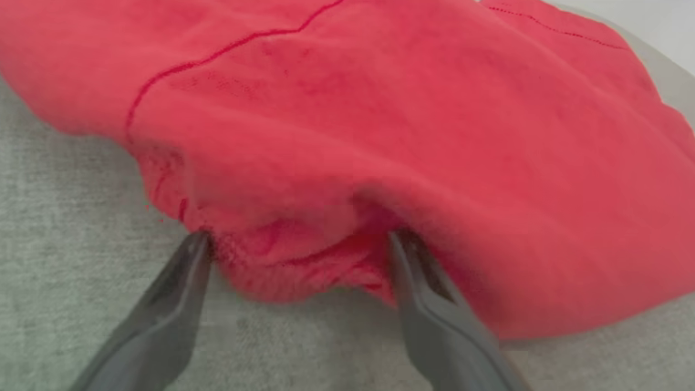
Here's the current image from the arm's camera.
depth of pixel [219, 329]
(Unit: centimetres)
Roughly 10.1 cm.
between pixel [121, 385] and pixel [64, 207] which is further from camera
Pixel [64, 207].
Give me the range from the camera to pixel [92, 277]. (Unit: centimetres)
Roughly 9.6 cm.
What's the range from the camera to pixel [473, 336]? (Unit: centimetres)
Roughly 7.7 cm.
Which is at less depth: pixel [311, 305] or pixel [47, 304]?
Pixel [47, 304].
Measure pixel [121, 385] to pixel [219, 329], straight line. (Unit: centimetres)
Roughly 3.8 cm.
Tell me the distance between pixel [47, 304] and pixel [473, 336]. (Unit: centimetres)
Roughly 8.7 cm.
